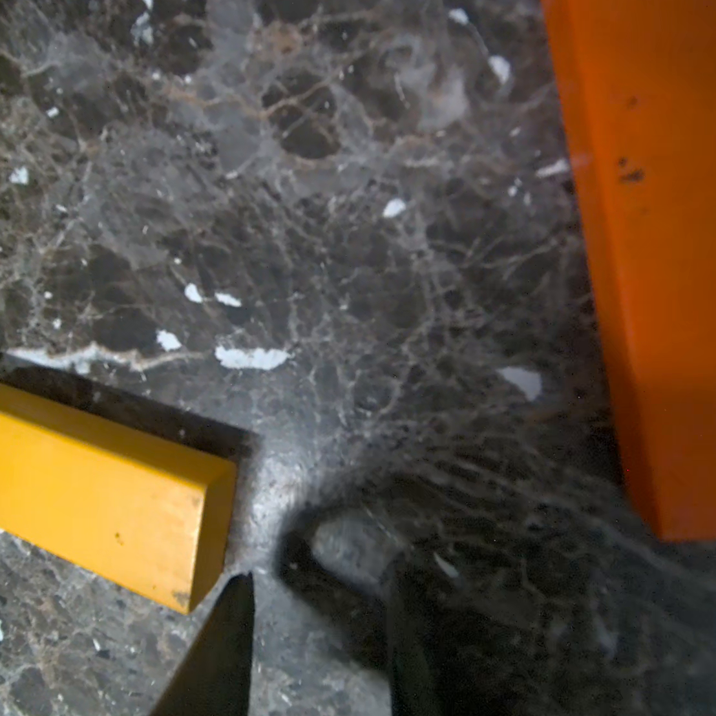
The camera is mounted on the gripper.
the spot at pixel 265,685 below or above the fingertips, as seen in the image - Below.
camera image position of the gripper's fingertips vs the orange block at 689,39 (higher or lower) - Lower.
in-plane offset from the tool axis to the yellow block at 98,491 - Left by 5.0 cm, up by 1.6 cm.
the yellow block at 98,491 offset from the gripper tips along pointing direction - 1.3 cm.
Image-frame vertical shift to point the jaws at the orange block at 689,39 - Up.
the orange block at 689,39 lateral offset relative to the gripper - Right by 5.2 cm.
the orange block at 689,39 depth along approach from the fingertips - 1.0 cm.
